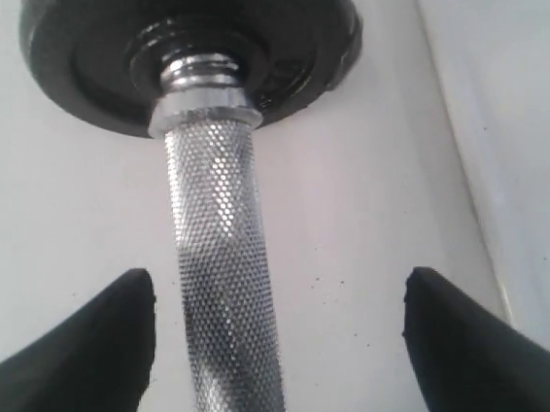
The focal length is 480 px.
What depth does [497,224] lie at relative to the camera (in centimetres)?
21.4

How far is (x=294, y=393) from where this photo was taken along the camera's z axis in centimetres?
19.1

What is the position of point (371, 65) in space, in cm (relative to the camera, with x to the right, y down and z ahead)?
(4.6, -6.6, 22.2)

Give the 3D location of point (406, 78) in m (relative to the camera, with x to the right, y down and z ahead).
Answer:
(0.062, -0.060, 0.223)

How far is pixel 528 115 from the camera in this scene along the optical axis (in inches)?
8.93

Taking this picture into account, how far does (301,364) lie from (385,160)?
0.094m

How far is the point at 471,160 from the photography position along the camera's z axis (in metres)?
0.218

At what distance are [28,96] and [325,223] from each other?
0.134 meters

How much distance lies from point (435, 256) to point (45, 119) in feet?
0.573

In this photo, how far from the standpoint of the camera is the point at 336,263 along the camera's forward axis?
7.99 inches

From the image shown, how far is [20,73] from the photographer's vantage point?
197 mm

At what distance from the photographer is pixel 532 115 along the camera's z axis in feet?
0.746

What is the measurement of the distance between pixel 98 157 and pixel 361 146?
114 millimetres

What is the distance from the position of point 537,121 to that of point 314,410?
0.542ft

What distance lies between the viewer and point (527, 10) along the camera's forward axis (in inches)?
9.35

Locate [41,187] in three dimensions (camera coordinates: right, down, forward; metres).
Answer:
(-0.093, -0.008, 0.192)

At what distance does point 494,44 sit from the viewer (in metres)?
0.231

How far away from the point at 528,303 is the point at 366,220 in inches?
3.01
